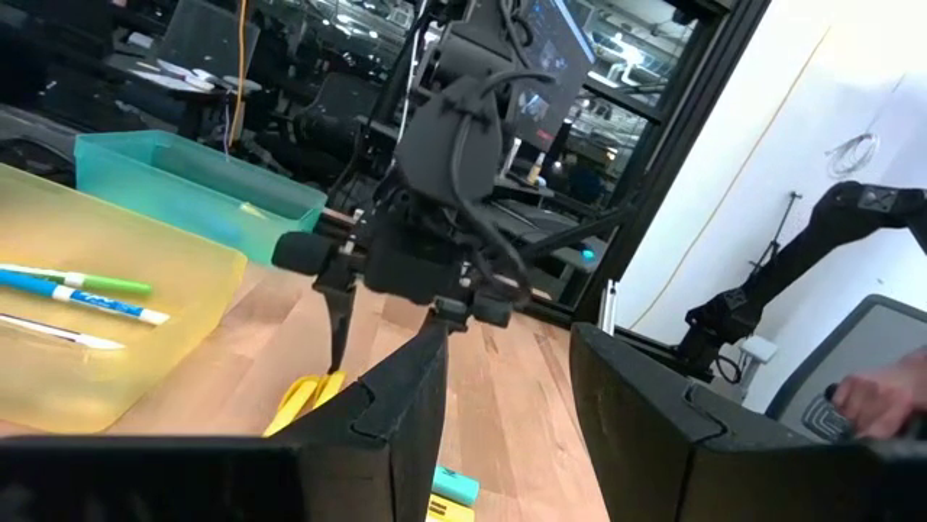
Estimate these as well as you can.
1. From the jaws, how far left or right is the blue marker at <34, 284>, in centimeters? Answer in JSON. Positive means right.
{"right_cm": -33.9}
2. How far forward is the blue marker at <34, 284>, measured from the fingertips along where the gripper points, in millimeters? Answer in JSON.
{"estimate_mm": 227}
